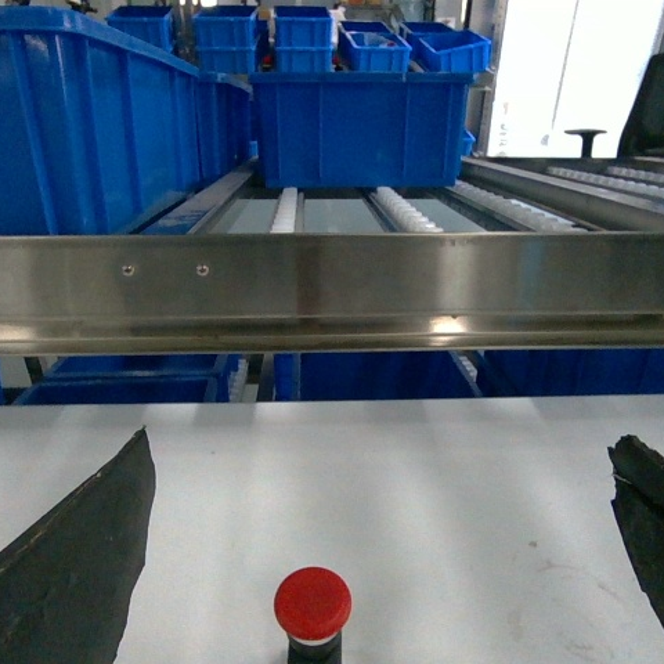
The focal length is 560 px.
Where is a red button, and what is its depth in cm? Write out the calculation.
Pixel: (314, 603)
Endpoints: (274, 614), (350, 614)
Apparent size = 350 - 274 = 76 px
True size: about 3.6 cm
Distance from the camera = focal length * true size / apparent size = 560 * 3.6 / 76 = 26.5 cm
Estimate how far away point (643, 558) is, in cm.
9.1
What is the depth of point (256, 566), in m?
0.367
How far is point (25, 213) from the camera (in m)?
0.410
